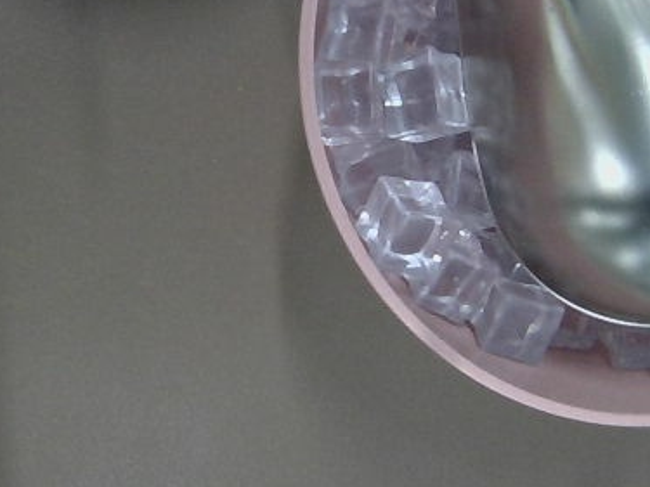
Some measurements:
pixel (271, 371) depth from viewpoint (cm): 30.8
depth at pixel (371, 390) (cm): 31.8
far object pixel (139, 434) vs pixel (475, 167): pixel (139, 434)
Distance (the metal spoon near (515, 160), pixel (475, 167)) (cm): 1.4
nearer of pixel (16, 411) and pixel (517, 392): pixel (517, 392)
